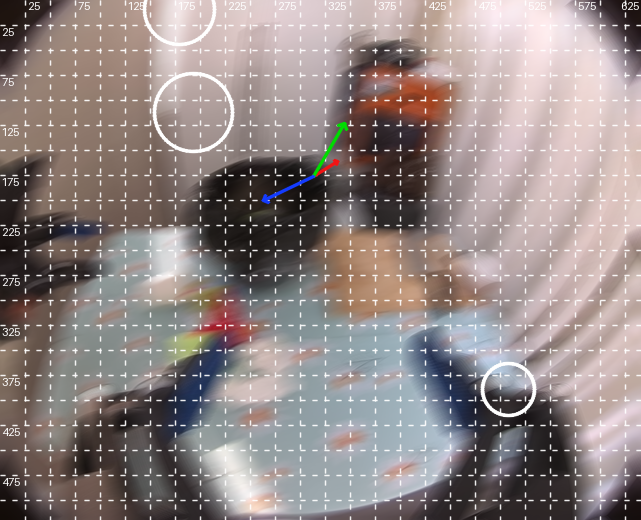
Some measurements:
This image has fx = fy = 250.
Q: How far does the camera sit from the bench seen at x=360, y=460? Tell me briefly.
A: Somewhere near 10.4 inches.
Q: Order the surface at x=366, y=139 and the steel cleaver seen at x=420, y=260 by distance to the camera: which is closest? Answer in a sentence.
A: The steel cleaver seen at x=420, y=260 is closest.
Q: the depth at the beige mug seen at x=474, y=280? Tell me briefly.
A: Roughly 17.9 inches from the viewpoint.
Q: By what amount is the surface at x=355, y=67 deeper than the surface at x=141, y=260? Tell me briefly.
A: 18.7 inches, approximately.
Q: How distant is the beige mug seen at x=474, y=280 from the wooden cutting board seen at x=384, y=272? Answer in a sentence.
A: It comes to 8.1 inches.
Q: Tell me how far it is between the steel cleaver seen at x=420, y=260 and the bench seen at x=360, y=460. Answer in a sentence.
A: It comes to 18.2 inches.
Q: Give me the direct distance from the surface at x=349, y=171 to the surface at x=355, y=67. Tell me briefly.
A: Just about 23.1 inches.
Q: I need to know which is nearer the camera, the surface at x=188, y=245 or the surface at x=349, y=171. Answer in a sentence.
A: The surface at x=188, y=245 is closer to the camera.
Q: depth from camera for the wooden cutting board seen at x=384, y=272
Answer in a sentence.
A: I'd estimate 21.0 inches.
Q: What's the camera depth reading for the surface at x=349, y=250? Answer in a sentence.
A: The camera is 22.4 inches from the surface at x=349, y=250.
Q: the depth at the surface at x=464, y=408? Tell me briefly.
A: Estimated at 2.4 inches.
